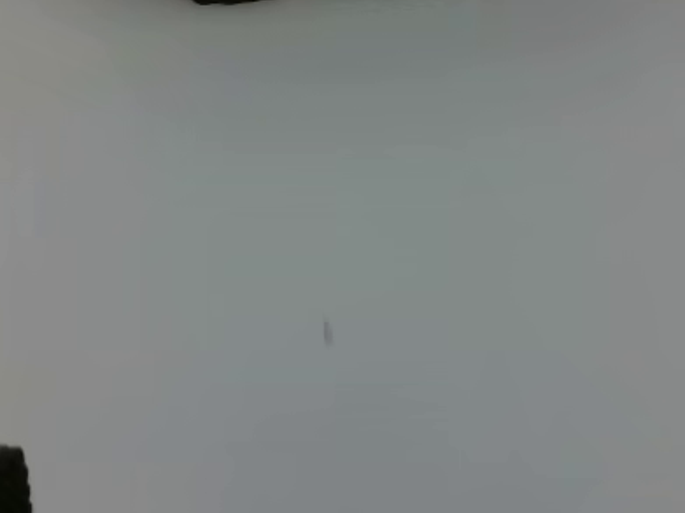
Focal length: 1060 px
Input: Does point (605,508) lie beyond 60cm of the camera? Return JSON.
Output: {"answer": false}
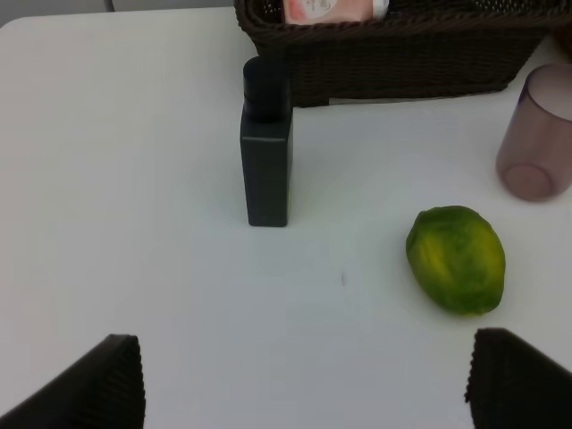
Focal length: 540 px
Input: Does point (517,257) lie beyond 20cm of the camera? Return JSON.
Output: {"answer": true}
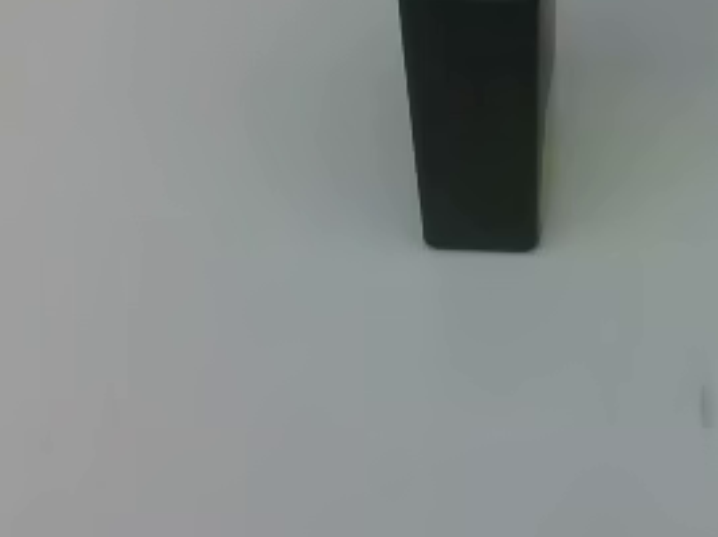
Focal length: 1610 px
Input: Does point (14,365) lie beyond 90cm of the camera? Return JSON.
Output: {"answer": false}
